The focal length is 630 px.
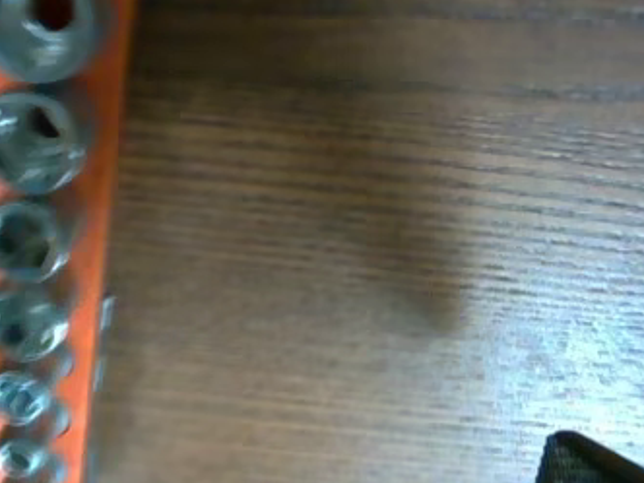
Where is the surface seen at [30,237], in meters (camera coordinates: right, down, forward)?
(-0.036, 0.000, 0.075)

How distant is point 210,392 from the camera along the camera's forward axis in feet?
0.376

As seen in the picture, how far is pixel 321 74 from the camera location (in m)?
0.090

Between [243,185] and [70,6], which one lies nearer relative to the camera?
[70,6]

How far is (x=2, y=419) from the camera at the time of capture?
93 mm

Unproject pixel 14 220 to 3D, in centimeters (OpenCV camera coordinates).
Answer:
(-3.8, -0.3, 7.4)

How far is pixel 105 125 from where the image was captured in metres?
0.077

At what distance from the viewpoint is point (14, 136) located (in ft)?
0.229

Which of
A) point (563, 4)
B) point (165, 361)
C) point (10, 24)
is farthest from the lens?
point (165, 361)

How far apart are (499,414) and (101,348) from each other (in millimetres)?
74

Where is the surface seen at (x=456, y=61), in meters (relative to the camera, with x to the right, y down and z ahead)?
(0.019, -0.025, 0.092)

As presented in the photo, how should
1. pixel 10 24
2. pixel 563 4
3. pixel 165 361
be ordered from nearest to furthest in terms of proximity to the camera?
1. pixel 10 24
2. pixel 563 4
3. pixel 165 361

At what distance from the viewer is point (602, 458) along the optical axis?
86 mm

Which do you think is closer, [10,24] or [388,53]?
[10,24]

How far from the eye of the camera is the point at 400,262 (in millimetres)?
105

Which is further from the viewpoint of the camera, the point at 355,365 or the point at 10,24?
the point at 355,365

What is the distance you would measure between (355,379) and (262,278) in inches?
1.06

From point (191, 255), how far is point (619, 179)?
0.223ft

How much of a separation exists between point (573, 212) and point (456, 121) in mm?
25

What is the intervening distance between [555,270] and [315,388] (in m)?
0.046

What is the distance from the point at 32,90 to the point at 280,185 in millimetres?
41

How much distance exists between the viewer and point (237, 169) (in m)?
0.095

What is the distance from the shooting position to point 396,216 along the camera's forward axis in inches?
4.01
